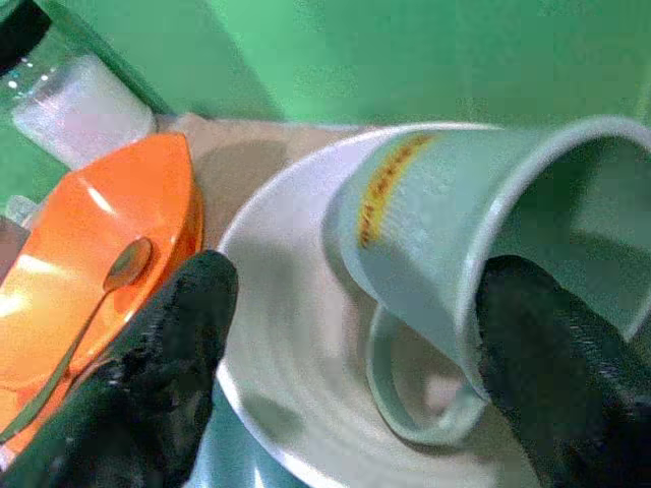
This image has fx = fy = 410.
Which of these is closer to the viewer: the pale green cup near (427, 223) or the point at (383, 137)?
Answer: pale green cup near (427, 223)
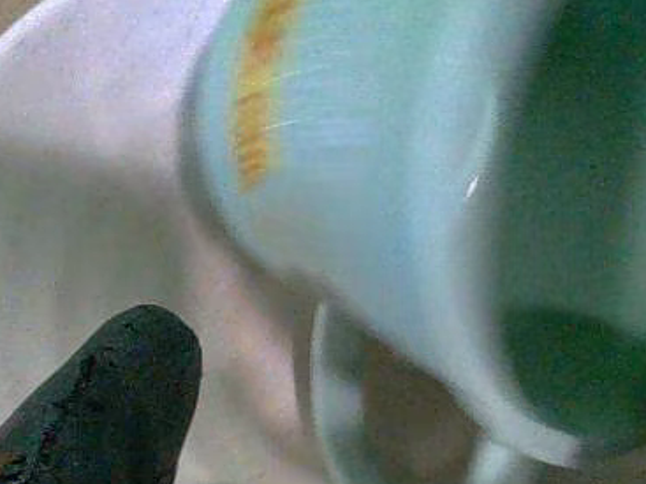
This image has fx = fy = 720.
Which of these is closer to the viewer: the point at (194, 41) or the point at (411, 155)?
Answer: point at (411, 155)
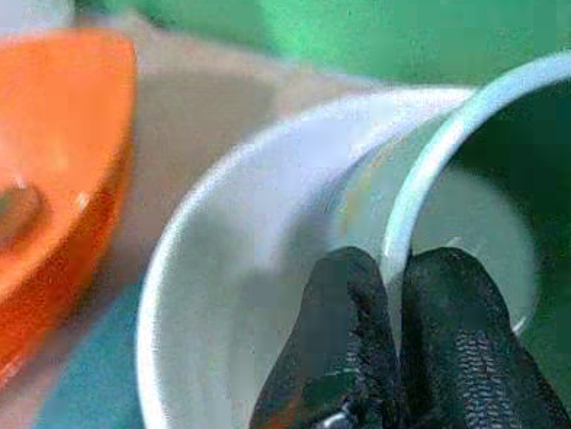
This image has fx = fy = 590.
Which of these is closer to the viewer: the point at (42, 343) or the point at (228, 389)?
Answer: point at (228, 389)
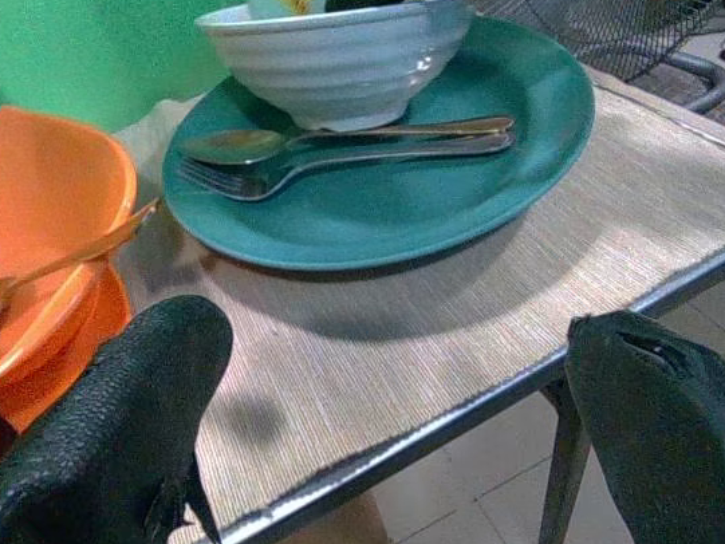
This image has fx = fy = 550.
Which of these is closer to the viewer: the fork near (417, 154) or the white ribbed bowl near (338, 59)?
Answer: white ribbed bowl
